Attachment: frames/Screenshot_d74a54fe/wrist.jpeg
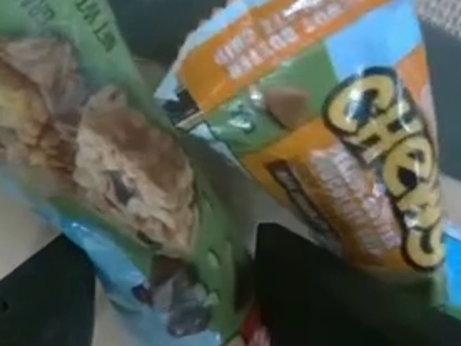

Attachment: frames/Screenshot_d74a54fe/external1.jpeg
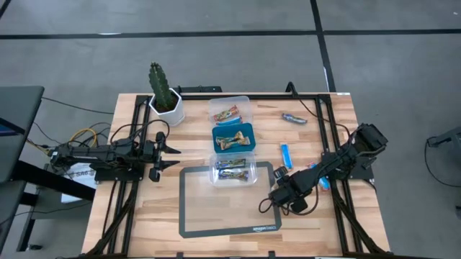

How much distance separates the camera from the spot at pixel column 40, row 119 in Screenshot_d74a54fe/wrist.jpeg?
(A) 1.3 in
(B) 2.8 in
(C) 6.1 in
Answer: B
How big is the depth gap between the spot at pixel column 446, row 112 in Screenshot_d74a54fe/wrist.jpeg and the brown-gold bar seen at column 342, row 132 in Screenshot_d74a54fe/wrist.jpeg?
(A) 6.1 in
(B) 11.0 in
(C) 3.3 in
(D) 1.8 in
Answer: D
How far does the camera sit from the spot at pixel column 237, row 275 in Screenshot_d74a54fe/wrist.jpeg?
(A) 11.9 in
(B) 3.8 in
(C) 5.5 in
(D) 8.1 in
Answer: B
